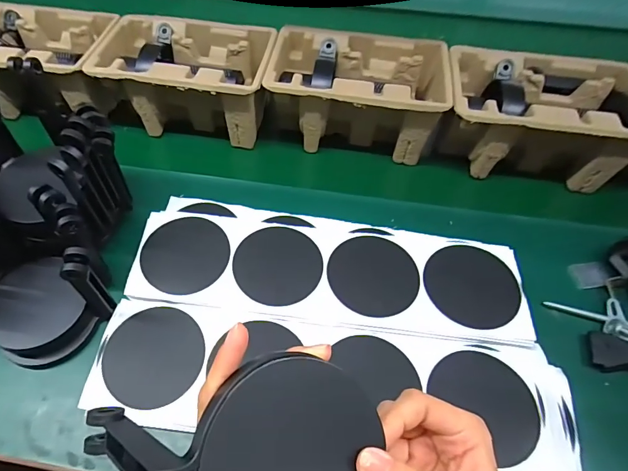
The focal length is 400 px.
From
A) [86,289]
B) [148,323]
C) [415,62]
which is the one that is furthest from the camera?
[415,62]

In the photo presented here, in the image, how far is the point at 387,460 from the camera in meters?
0.205

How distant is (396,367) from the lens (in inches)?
15.09

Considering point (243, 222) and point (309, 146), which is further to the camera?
point (309, 146)

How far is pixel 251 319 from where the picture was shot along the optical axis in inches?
15.61

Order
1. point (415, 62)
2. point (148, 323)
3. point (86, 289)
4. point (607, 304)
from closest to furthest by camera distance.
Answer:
1. point (86, 289)
2. point (148, 323)
3. point (607, 304)
4. point (415, 62)

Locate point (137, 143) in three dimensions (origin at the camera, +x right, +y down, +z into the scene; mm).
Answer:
(-262, -136, 568)

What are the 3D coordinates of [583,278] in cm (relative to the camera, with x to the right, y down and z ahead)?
(29.6, 4.7, 47.2)

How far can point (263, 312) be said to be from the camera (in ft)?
1.316

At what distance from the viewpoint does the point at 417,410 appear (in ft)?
0.734

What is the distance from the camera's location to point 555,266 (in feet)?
1.594

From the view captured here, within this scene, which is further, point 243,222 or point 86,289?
point 243,222

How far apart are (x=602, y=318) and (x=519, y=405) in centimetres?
14.2

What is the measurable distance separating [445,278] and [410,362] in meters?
0.096

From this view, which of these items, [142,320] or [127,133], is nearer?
[142,320]

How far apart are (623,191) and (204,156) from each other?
1.920 feet

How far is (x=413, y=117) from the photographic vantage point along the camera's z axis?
19.74 inches

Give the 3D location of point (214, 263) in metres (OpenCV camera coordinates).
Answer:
(-0.108, 0.030, 0.420)

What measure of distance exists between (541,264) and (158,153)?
0.526m

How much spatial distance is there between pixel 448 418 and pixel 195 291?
0.871 feet

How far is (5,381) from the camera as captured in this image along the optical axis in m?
0.357

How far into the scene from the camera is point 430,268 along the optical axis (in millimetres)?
435

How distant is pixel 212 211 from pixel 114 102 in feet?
0.917
